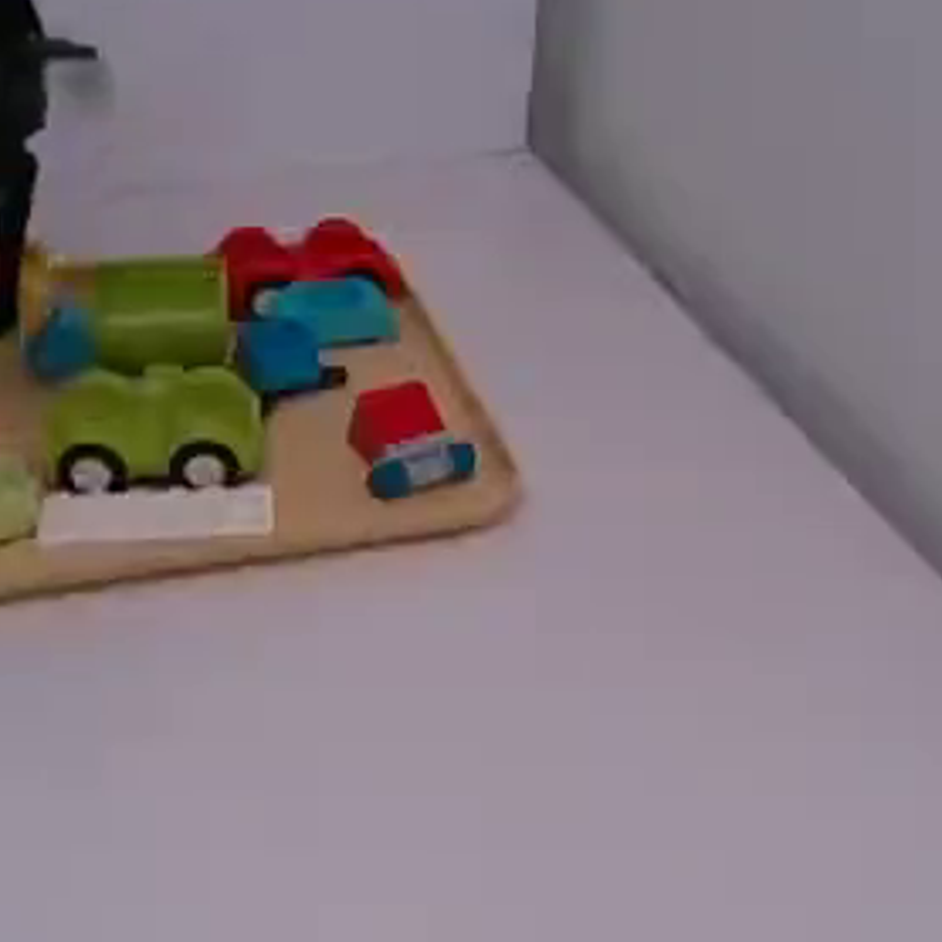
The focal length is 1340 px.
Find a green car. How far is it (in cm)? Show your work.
Location: (174, 425)
Opposite edges: (48, 434), (261, 422)
Size in the image = sqrt((261 - 48)^2 + (434 - 422)^2) = 213 px
True size ≈ 9.1 cm
Depth = focal length * true size / size in the image = 1340 * 9.1 / 213 = 57.2 cm
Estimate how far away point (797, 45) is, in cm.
63.0
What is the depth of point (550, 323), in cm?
71.5
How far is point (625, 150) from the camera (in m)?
0.814
